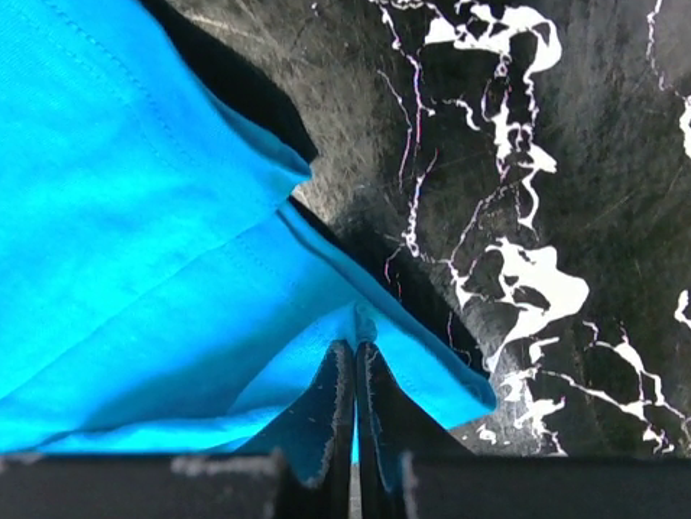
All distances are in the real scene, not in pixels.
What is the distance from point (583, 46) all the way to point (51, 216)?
0.147 m

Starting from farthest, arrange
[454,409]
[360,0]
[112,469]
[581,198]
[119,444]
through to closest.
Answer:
[119,444] > [454,409] > [581,198] > [360,0] > [112,469]

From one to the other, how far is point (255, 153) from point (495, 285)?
8.4cm

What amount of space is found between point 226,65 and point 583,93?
0.283 ft

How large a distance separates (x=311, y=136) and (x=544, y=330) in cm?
10.0

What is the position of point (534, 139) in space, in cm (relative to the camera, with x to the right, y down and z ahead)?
(4.8, -3.1, 14.4)

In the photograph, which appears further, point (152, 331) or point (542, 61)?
point (152, 331)

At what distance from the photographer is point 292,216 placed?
0.161 m

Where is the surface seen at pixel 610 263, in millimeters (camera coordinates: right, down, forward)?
(79, 1, 167)

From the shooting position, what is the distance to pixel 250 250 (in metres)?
0.168

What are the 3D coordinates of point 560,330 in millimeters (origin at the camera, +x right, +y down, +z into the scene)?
(71, 24, 185)

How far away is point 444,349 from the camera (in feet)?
0.619

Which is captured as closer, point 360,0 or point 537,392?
point 360,0

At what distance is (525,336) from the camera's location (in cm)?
18.8

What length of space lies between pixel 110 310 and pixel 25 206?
42mm

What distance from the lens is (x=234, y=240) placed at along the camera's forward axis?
0.167 metres

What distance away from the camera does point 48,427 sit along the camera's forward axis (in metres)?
0.231

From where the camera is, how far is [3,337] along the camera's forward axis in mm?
198

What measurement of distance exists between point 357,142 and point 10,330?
13.9cm

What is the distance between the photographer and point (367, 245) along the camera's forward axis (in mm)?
169

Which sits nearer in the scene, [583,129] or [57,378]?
[583,129]

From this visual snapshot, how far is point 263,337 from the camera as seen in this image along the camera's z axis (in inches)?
7.60

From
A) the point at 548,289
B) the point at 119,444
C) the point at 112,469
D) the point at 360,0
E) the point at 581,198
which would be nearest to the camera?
the point at 112,469
